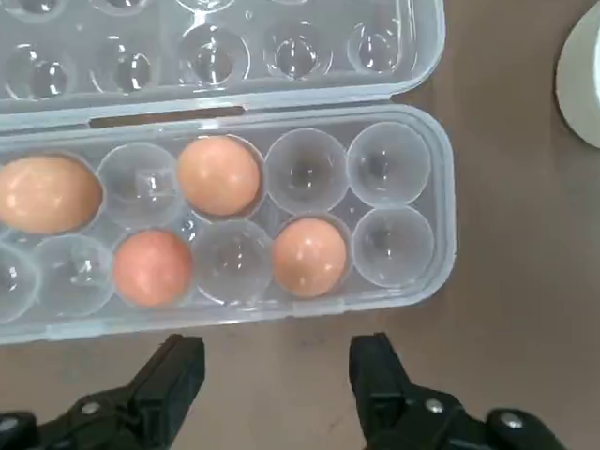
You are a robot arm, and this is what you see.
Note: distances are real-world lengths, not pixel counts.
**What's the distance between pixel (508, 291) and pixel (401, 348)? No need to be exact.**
8cm.

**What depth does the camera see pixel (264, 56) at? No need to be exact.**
21cm.

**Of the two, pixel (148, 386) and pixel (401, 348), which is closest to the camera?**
Pixel (148, 386).

